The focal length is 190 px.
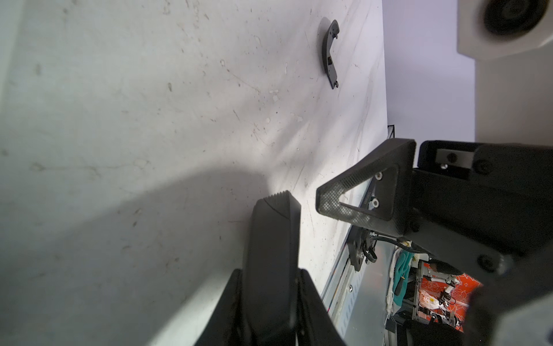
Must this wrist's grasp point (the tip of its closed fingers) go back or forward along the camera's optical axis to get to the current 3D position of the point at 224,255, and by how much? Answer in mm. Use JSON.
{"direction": "forward", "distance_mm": 19}

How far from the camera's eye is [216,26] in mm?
102

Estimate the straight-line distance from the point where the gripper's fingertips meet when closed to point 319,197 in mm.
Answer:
51

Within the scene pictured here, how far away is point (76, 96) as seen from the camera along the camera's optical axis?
0.207ft

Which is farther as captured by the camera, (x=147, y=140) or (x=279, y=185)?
(x=279, y=185)

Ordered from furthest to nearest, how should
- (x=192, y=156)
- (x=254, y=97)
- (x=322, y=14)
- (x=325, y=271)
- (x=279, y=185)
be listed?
(x=325, y=271) > (x=322, y=14) > (x=279, y=185) > (x=254, y=97) > (x=192, y=156)

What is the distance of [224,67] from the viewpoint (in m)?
0.107

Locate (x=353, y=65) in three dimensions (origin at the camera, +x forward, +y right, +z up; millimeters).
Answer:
(277, 116, 141)

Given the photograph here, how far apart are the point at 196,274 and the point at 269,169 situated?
0.247 ft

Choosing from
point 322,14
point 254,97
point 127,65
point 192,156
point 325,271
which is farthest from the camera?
point 325,271

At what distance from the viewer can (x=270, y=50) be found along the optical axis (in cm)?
13.7

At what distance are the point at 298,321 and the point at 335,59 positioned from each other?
0.244 meters

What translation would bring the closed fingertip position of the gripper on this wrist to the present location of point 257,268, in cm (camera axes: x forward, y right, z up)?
(-2.7, -0.5, 1.8)

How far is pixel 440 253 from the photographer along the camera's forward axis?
12.3 centimetres

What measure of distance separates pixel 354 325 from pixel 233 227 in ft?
1.129

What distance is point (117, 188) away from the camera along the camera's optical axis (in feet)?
0.238

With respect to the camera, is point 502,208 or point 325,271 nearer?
point 502,208

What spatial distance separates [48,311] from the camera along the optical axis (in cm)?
6.1

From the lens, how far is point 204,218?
0.103 m

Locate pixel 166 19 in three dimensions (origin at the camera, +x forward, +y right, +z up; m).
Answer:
(0.083, -0.045, 0.060)

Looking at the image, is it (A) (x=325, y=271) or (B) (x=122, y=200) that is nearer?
(B) (x=122, y=200)

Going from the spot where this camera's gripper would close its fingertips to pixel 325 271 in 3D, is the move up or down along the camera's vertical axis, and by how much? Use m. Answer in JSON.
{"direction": "down", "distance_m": 0.062}

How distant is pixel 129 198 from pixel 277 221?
60 millimetres

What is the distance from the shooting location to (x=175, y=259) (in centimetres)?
9.2

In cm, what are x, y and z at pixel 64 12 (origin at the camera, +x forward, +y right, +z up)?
(6.0, -6.5, 4.6)

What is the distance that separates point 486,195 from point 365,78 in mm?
277

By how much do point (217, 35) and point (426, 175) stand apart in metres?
0.158
